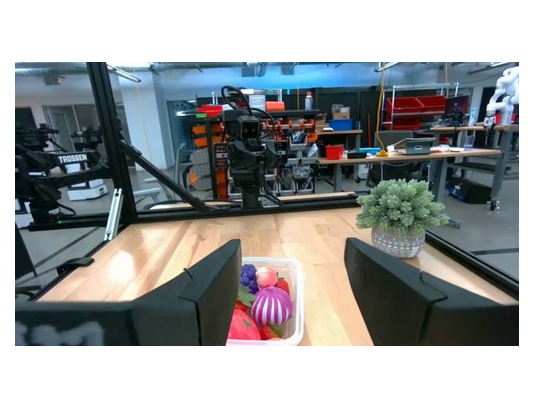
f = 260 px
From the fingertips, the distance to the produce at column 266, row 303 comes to 8.9 inches.
